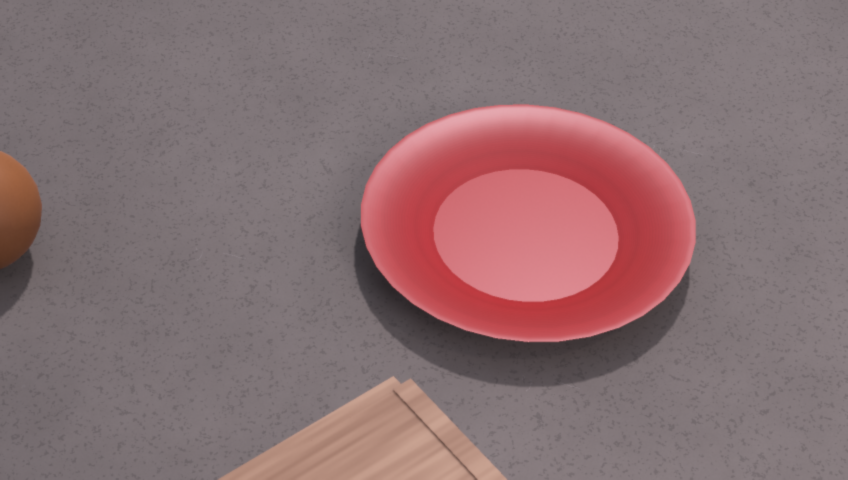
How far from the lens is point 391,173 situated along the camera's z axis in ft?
2.120

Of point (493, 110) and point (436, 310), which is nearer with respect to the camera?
point (436, 310)

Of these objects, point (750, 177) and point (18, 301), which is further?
point (750, 177)

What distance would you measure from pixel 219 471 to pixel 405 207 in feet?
0.521

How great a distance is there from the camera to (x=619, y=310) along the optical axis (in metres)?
0.589

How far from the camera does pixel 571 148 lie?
66.7cm

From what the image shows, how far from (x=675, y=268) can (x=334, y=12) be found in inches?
10.34

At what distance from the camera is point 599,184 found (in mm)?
656

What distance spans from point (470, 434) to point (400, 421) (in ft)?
0.755

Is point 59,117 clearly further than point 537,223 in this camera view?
Yes

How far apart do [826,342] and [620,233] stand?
105 mm

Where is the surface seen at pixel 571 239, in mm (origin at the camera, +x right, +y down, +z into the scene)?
(69, 0, 633)

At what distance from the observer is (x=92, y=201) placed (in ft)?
2.136

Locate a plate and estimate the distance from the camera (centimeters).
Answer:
(528, 223), 64.0 centimeters

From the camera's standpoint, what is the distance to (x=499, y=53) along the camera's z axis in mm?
735

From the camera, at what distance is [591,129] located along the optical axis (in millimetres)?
670

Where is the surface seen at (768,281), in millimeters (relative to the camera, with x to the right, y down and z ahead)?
(157, 19, 622)

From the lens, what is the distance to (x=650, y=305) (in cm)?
58.8
